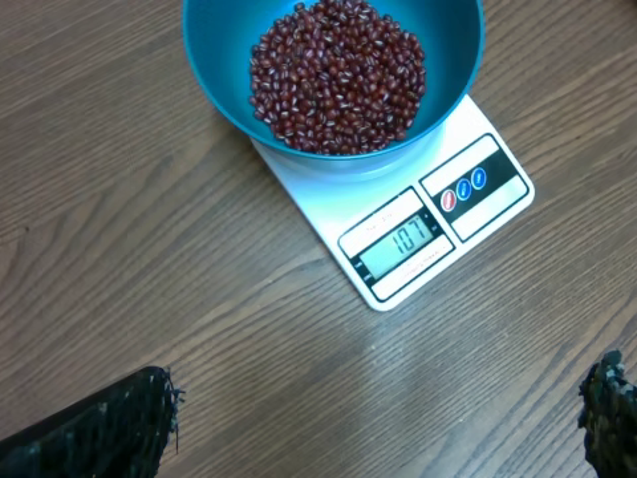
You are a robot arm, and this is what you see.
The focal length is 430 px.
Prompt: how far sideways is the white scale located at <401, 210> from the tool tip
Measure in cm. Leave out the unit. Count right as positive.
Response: 1.3

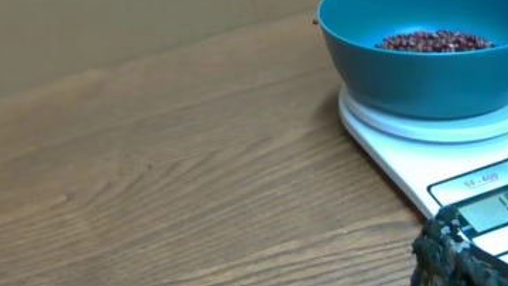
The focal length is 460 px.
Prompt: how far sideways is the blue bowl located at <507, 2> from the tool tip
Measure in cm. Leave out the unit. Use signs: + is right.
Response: 24.0

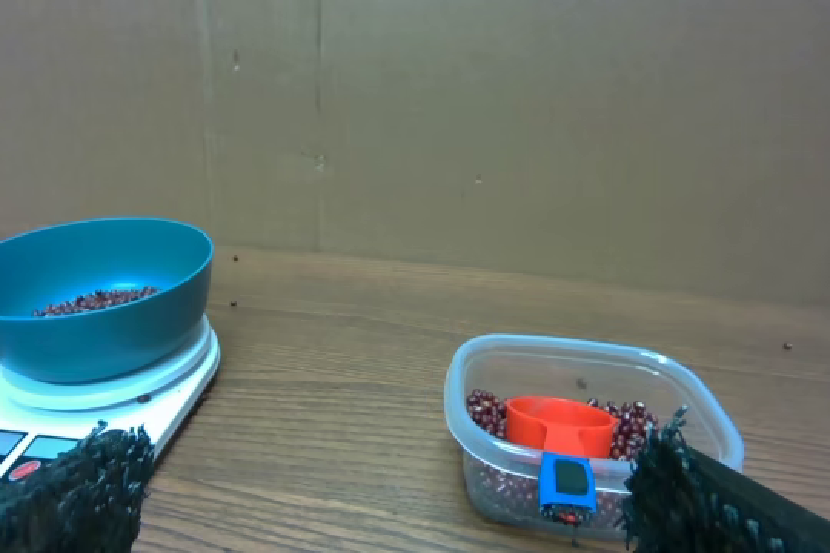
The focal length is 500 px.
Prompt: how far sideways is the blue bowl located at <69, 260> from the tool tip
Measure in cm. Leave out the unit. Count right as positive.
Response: -27.0

